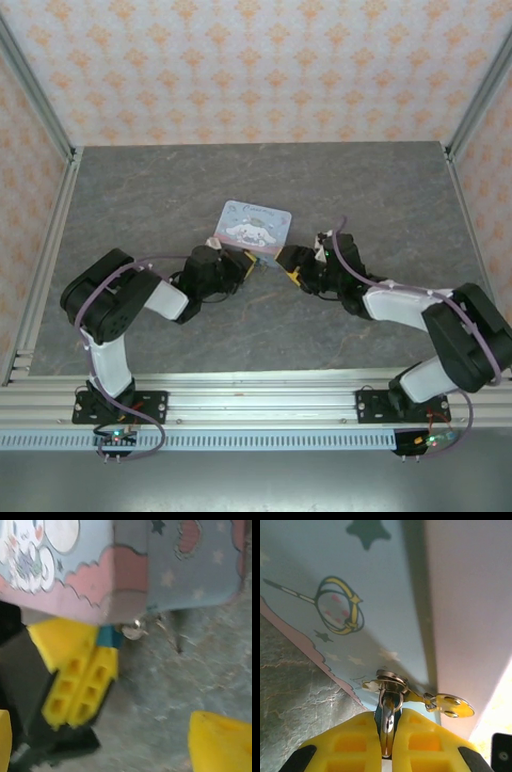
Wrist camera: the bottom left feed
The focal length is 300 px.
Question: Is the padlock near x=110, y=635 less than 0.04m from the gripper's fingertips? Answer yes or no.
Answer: no

